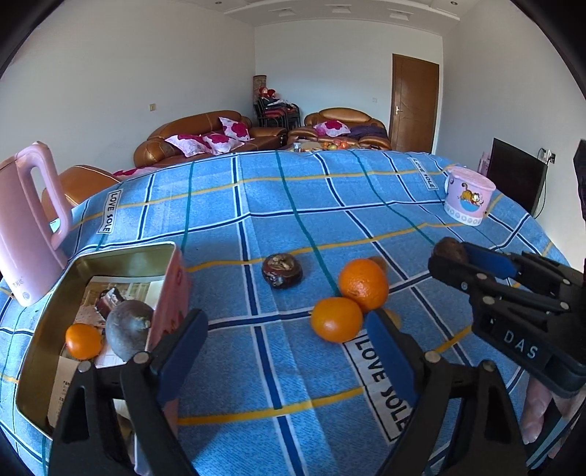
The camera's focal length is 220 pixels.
If the goal is to get the pink tin at (174,289) farther from the photo's vertical midline, should I tap its left or right side?
Right

If this photo were printed on thin paper and viewed through the back against a light, would the dark flat fruit at (282,271) appear to the right or left of the grey-brown fruit at (128,330)?
Left

Using a camera frame where z increases straight out from the lens, is the z value of the grey-brown fruit at (128,330) larger than that of the dark flat fruit at (282,271)?
No

